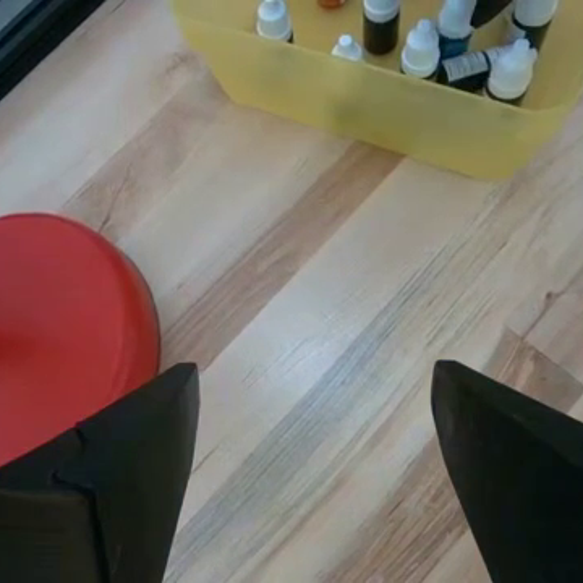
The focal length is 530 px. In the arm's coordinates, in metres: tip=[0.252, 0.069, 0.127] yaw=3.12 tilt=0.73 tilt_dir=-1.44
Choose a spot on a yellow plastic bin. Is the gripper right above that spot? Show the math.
Yellow plastic bin: at (478, 136)
Spot straight below the gripper: (336, 447)
Error right in the image: about 0.067 m
Error up in the image: about 0.121 m
Image right, in the arm's axes = (cos(yaw), sin(yaw)) = (cos(3.12), sin(3.12)) = (-1.000, 0.022)
Image up, in the arm's axes = (-sin(yaw), cos(yaw)) = (-0.022, -1.000)
Move = error right * image right + error up * image up = 0.067 * (-1.000, 0.022) + 0.121 * (-0.022, -1.000) = (-0.070, -0.120) m
Goal = tip + move = (0.252, 0.069) + (-0.070, -0.120) = (0.182, -0.051) m
Length of the move = sqrt((-0.070)^2 + (-0.120)^2) = 0.139 m
Lined up (within 0.02 m)? 0.139 >= 0.02, so no
